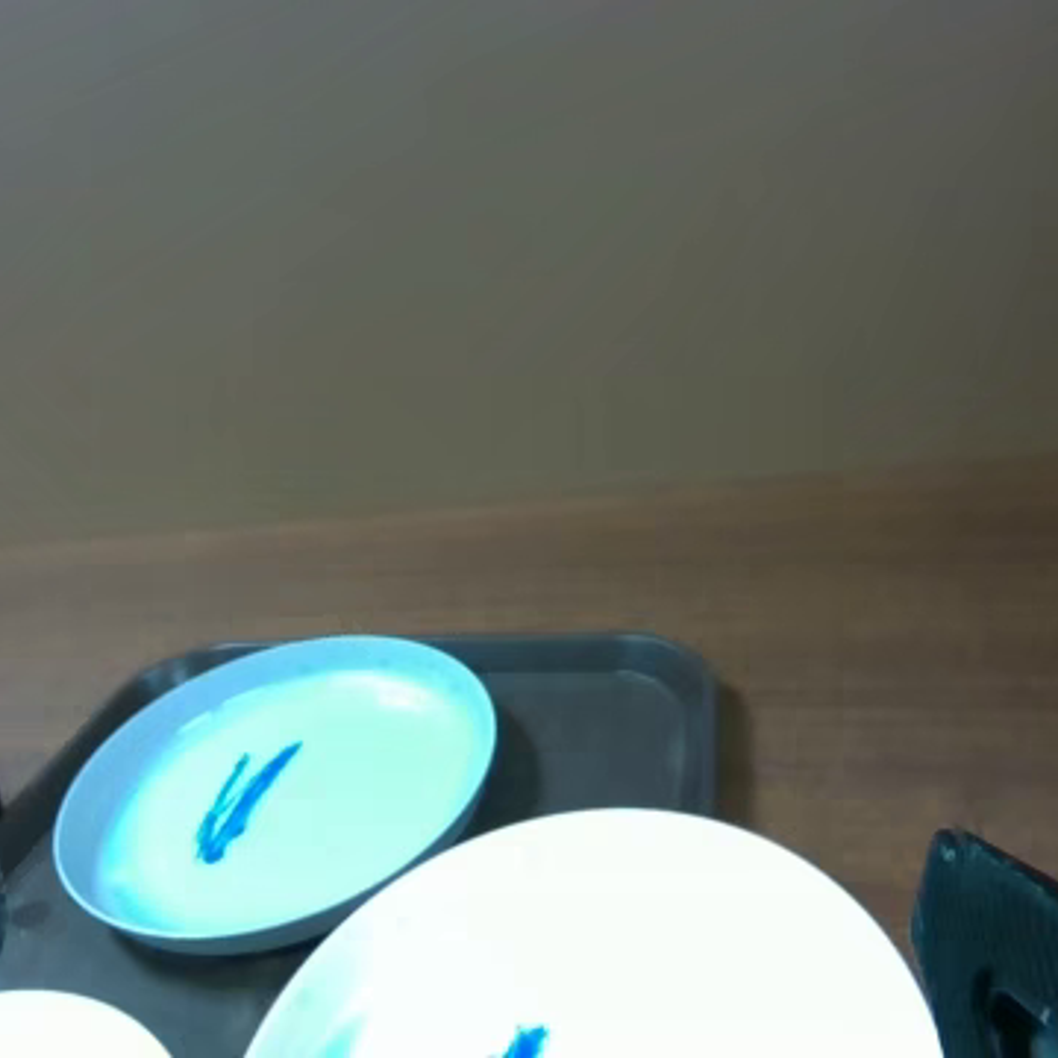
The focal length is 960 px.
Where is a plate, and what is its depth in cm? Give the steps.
Position in the image: (286, 780)
Endpoints: (101, 918), (454, 659)
Size in pixels = √((454 − 101)² + (918 − 659)²) = 438 px
True size ≈ 17.7 cm
Depth = focal length × true size ÷ size in pixels = 960 × 17.7 ÷ 438 = 38.8 cm
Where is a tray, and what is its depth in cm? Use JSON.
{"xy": [601, 695], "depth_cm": 42.7}
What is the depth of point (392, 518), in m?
0.656
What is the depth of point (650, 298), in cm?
55.9
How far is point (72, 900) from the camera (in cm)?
37.4
